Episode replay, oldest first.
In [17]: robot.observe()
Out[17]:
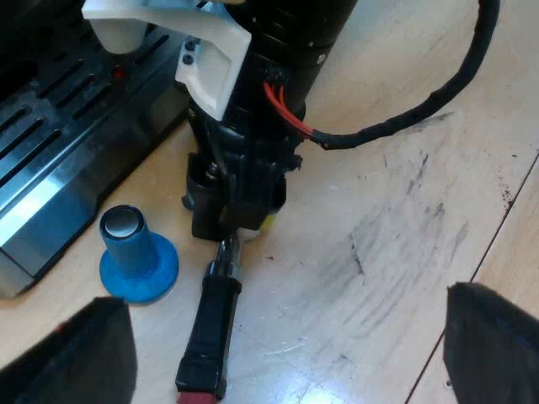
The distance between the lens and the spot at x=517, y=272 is 0.366 m.
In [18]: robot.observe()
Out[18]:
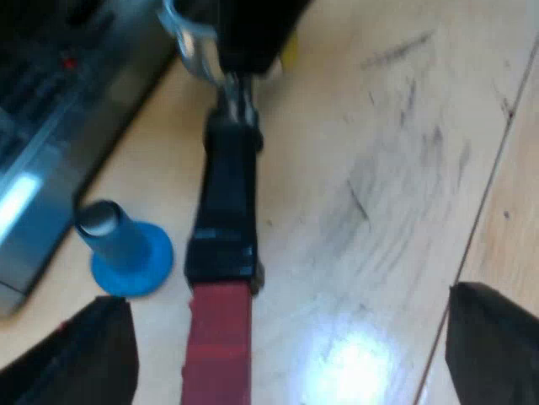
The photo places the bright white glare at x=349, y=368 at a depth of 0.296 m.
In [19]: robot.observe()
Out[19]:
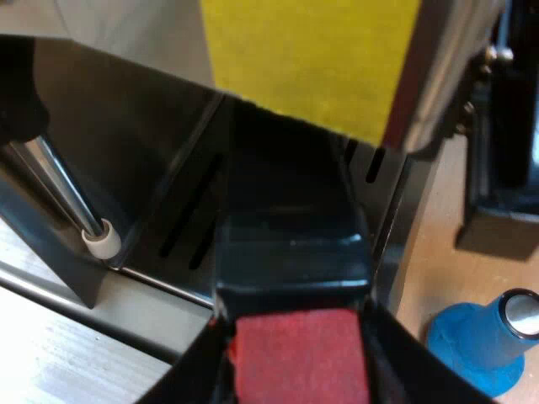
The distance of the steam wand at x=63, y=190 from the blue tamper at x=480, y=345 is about 0.196 m.
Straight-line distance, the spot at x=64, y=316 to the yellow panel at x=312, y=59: 0.207 m.
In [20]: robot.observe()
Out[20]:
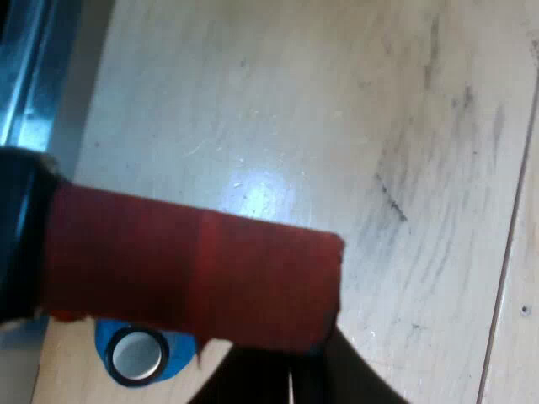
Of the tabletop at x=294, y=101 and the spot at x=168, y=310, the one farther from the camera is the tabletop at x=294, y=101.
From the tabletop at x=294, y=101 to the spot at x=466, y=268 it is 0.137 m.
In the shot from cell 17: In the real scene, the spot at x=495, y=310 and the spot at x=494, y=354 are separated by 0.009 m, point to point.
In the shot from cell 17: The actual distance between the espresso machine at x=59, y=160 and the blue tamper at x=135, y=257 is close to 0.081 m.
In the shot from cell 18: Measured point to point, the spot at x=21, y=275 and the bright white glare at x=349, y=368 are 0.199 m apart.
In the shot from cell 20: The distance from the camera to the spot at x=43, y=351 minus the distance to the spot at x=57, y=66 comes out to 0.038 m.
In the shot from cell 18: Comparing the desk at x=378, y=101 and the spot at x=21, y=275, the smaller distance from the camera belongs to the spot at x=21, y=275.
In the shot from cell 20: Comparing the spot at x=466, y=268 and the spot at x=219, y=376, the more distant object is the spot at x=466, y=268.
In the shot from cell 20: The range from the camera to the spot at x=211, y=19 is 0.280 m.
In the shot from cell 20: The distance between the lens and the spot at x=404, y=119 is 0.296 m.
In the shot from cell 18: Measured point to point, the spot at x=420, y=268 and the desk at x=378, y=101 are 0.130 m apart.
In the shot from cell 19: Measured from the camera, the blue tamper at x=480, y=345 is 0.245 m away.
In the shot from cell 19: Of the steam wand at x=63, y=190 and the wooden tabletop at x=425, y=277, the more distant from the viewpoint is the wooden tabletop.
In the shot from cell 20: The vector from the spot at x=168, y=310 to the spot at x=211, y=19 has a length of 0.237 m.
